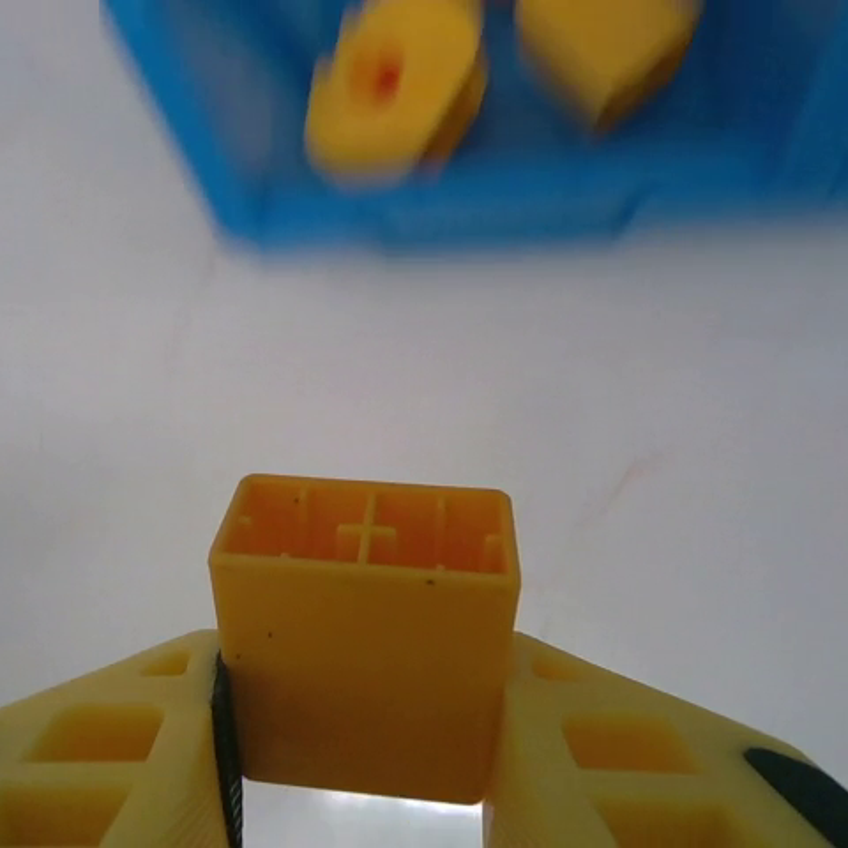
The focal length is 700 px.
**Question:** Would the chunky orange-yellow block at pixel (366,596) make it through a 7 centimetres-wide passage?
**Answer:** Yep.

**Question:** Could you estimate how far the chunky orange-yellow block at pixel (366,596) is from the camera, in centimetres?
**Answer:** 7.6 centimetres.

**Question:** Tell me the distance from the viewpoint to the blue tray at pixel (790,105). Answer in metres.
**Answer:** 0.150 metres.

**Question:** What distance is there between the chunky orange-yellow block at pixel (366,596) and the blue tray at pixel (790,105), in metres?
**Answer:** 0.149 metres.

